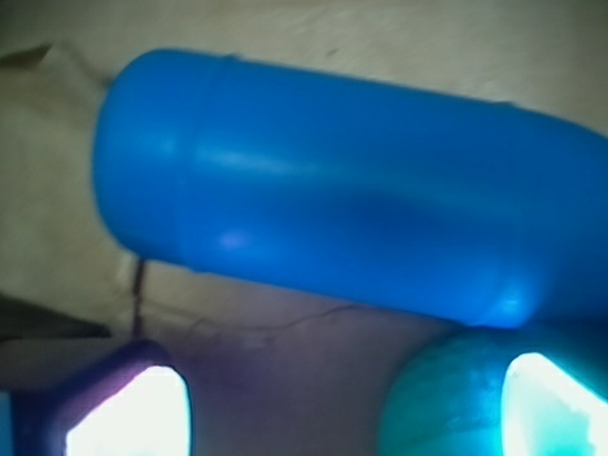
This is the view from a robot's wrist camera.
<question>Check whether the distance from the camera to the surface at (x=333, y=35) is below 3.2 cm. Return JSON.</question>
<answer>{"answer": false}</answer>
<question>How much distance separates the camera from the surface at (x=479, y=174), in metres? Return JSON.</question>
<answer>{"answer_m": 0.064}</answer>
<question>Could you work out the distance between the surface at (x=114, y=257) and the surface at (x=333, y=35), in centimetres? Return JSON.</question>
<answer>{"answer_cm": 6.3}</answer>
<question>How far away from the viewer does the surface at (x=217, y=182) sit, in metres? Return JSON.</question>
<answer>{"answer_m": 0.067}</answer>
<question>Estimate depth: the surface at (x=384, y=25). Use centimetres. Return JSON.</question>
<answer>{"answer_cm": 7.8}</answer>
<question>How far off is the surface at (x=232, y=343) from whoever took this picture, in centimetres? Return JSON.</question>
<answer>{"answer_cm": 8.8}</answer>
